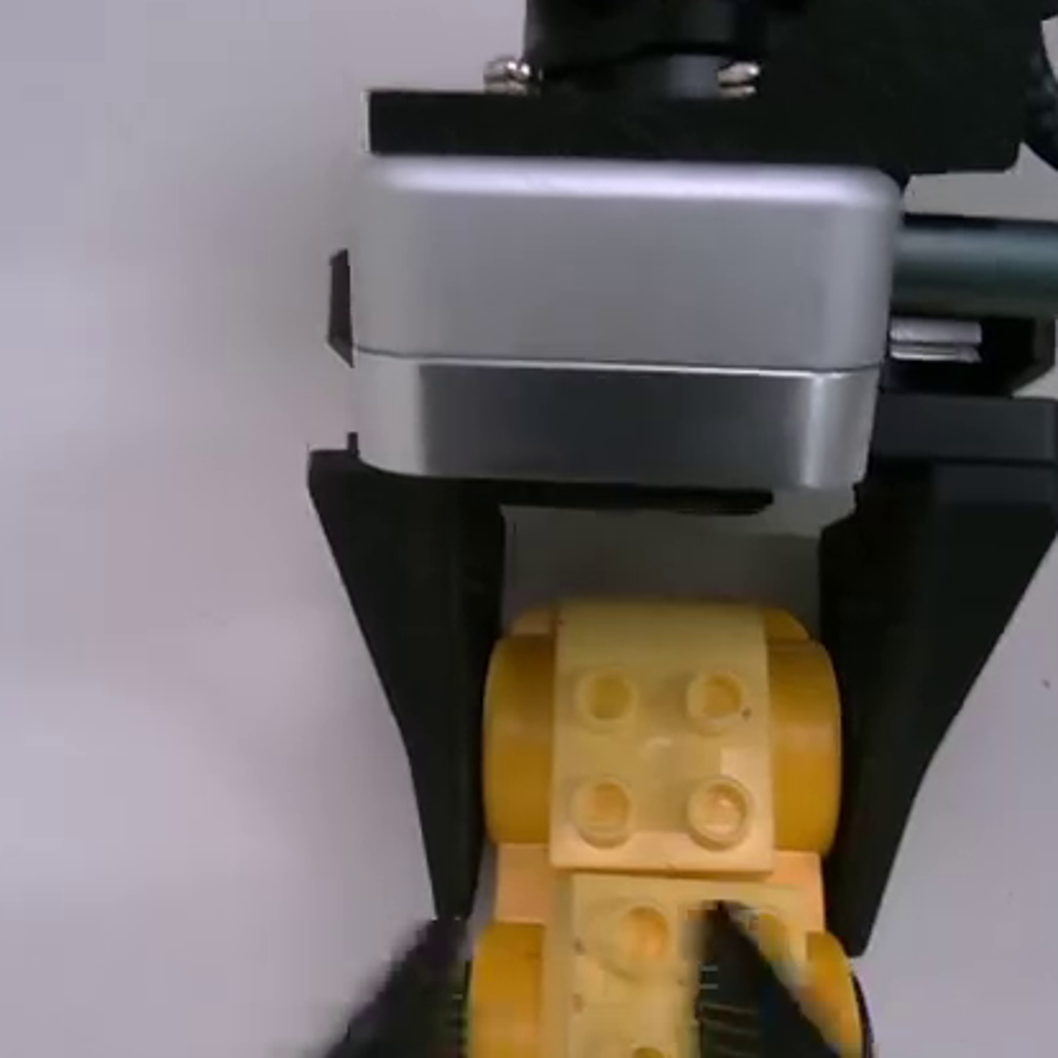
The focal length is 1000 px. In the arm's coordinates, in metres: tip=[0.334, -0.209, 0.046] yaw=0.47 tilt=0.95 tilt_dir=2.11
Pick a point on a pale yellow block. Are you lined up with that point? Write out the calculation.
Pale yellow block: at (660, 785)
Where the gripper would land if lowered vertically: (613, 1013)
Offset right in the picture ≈ 0.008 m
Offset up in the picture ≈ 0.031 m
Picture right, in the arm's axes = (cos(yaw), sin(yaw)) = (cos(0.47), sin(0.47)) = (0.892, 0.453)
Picture up, in the arm's axes = (-sin(yaw), cos(yaw)) = (-0.453, 0.892)
Move = offset right × picture right + offset up × picture up = 0.008 × (0.892, 0.453) + 0.031 × (-0.453, 0.892) = (-0.007, 0.031) m
Target = tip + move = (0.334, -0.209) + (-0.007, 0.031) = (0.327, -0.178) m
Length of the move = √((-0.007)² + 0.031²) = 0.032 m
Lined up (within 0.02 m)? 0.032 ≥ 0.02, so no
